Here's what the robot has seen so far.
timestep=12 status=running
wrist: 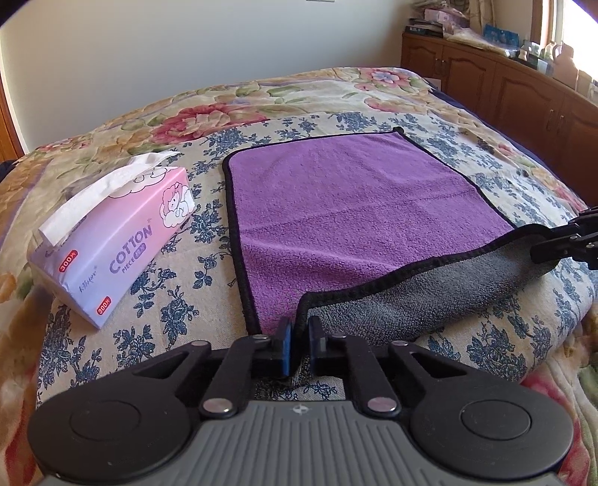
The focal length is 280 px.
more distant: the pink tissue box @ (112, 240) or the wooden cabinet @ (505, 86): wooden cabinet
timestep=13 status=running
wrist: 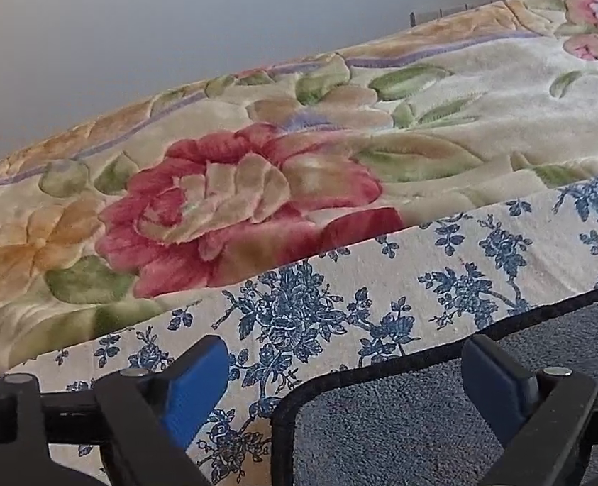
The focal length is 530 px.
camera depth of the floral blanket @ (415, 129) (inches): 19
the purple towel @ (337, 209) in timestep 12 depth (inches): 10
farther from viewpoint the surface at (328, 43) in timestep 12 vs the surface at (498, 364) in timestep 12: surface at (328, 43) in timestep 12
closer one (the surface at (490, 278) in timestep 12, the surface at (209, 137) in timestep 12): surface at (490, 278) in timestep 12
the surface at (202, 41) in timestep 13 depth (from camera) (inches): 53
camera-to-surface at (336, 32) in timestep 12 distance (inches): 48
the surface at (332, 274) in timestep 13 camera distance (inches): 13
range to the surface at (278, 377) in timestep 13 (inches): 11
